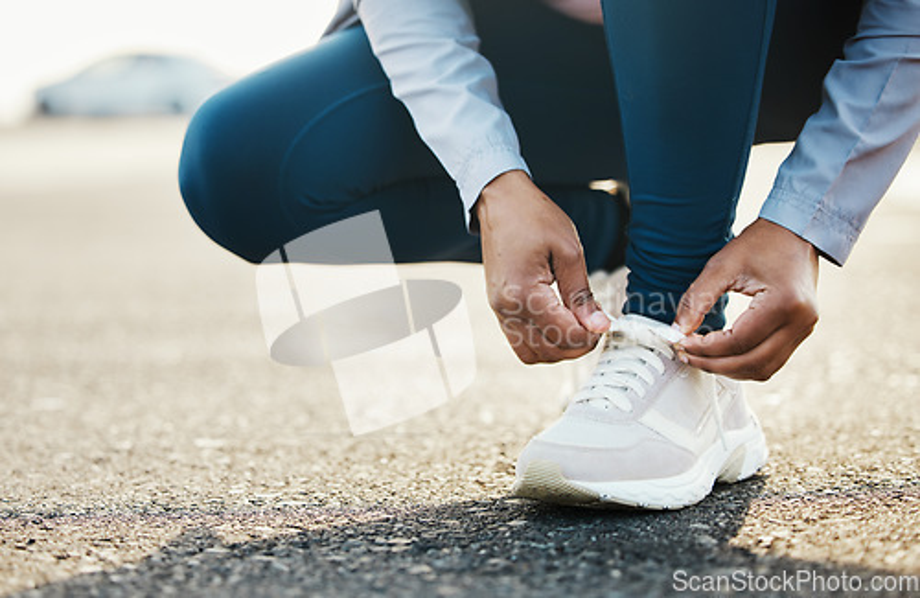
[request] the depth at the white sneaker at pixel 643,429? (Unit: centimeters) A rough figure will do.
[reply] 129
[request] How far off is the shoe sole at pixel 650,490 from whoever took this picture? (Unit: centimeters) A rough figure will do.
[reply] 127
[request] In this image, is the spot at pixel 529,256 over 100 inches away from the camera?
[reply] No.
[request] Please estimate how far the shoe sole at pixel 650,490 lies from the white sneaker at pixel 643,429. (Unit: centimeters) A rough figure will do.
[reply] 5
